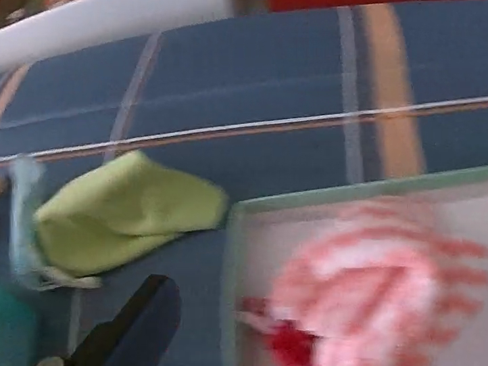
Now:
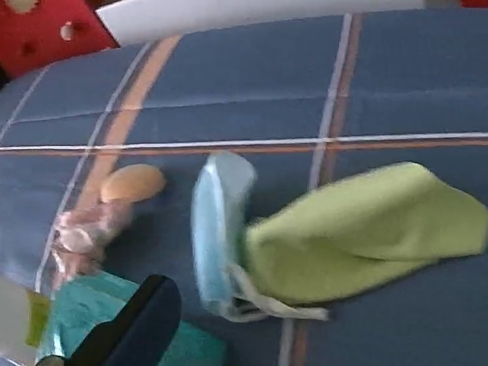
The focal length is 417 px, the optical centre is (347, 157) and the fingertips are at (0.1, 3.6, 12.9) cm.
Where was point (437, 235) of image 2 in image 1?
[172, 213]
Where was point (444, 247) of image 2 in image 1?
[179, 223]
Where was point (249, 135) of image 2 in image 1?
[65, 144]
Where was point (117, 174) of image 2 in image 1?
out of view
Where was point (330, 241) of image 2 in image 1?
[93, 221]
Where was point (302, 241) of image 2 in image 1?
[68, 220]
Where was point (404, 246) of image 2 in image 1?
[146, 223]
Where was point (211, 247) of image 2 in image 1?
[18, 232]
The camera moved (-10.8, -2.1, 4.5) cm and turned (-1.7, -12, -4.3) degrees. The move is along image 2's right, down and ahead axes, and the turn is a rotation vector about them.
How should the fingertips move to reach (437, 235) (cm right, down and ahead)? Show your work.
Same point in image 1: (172, 213)
Lens distortion: too large to triangulate
Depth by eye ≈ 21.9 cm
Right of the camera = (x − centre x) × depth / focal length = (437 − 347) × 21.9 / 417 = 4.7 cm
Down from the camera = (y − centre y) × depth / focal length = (235 − 157) × 21.9 / 417 = 4.1 cm
From the fingertips = (right, down, depth) − fingertips = (4.7, 4.1, 21.9) − (0.1, 3.6, 12.9) = (4.6, 0.5, 9.0) cm
Between the fingers? no
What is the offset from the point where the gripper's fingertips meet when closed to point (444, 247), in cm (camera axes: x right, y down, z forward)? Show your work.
Same point in image 1: (179, 223)
Lens distortion: too large to triangulate
Depth by eye ≈ 22.3 cm
Right of the camera ≈ 5.3 cm
Down from the camera ≈ 5.0 cm
From the fingertips = (right, down, depth) − fingertips = (5.3, 5.0, 22.3) − (0.1, 3.6, 12.9) = (5.2, 1.4, 9.4) cm
Between the fingers? no
